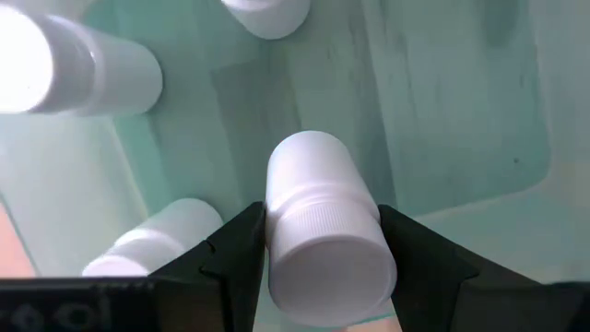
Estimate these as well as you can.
**is the white pill bottle at column 321, row 221 behind the spot at column 118, row 140 depth-wise
[A] No [B] Yes**
A

**Is the spot at column 277, row 291 more distant from the camera than 0.2 m?
[A] Yes [B] No**
B

**0.074 m: is the spot at column 399, row 32 farther than that from the camera?
[A] No [B] Yes**
B

**Compute the depth of the spot at column 43, row 117 in camera coordinates.
[A] 0.347 m [B] 0.177 m**
B

**How far is the spot at column 296, row 84 from me, looking through this camera?
[A] 0.162 m [B] 0.086 m**
A

**How far is the spot at column 522, row 53 from where the picture was taken?
[A] 0.104 m [B] 0.151 m**
B

